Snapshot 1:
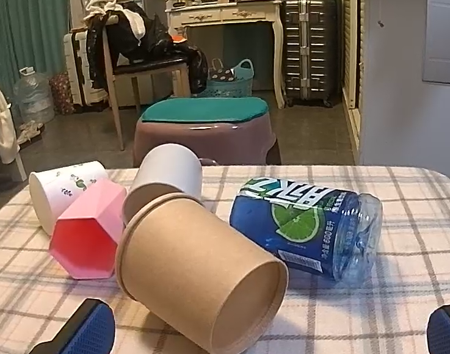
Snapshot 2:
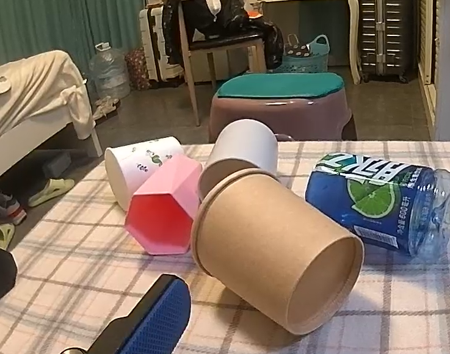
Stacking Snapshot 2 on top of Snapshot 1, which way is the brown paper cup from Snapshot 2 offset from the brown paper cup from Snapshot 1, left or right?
Right
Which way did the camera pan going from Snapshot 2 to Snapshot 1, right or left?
Right
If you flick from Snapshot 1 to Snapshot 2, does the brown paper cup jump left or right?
Right
